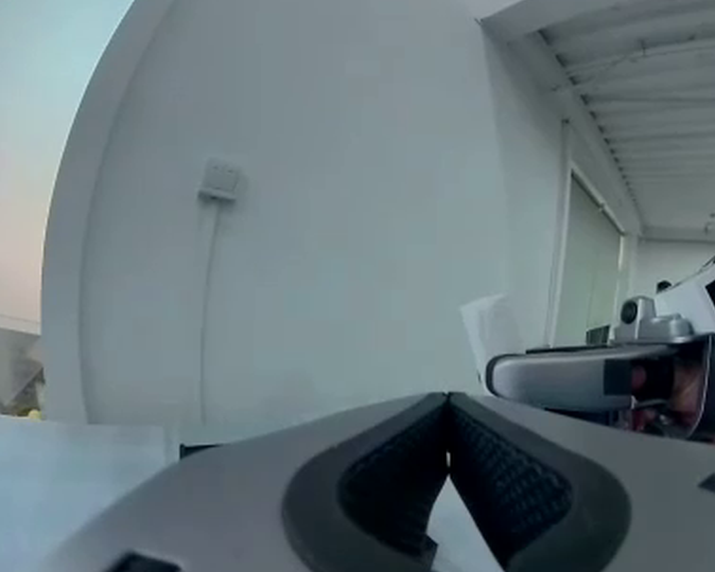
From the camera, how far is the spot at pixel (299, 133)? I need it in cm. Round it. Roughly 74 cm
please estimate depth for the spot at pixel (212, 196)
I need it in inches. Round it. Roughly 26 in
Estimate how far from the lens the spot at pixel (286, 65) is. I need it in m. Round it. Roughly 0.68 m
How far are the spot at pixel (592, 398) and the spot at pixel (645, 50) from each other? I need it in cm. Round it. Roughly 219 cm
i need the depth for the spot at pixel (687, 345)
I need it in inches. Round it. Roughly 4 in
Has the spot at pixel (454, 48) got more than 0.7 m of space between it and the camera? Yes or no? Yes
